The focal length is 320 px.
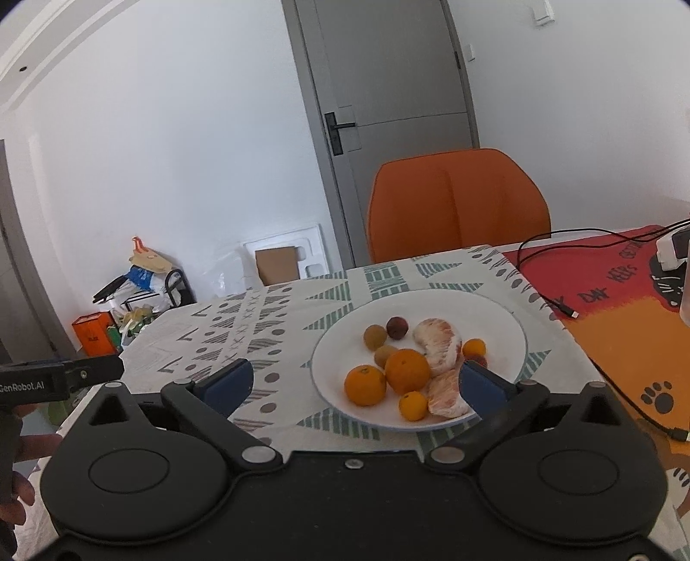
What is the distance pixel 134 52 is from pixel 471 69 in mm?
1999

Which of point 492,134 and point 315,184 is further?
point 315,184

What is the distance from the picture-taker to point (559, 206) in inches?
38.71

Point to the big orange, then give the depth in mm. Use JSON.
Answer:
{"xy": [407, 371], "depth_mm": 271}

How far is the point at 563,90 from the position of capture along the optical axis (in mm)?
722

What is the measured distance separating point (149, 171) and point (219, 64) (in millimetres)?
757

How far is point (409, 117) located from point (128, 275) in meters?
1.87

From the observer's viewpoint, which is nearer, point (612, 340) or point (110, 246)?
point (612, 340)

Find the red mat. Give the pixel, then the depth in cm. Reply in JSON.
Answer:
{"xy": [603, 275], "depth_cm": 38.7}

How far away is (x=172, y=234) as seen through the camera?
174.7cm

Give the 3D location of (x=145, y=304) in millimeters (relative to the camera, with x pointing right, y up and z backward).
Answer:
(-1306, -119, -1704)

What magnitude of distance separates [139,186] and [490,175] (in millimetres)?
1921

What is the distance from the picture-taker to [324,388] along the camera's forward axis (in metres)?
0.28

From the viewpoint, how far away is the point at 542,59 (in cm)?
75.1

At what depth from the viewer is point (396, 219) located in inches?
29.61

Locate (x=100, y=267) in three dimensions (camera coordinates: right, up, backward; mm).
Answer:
(-1847, 131, -1796)

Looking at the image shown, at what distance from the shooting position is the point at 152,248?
1775 mm

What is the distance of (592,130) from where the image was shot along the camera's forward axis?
668 mm

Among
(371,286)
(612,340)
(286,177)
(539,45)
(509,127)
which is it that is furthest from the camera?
(286,177)
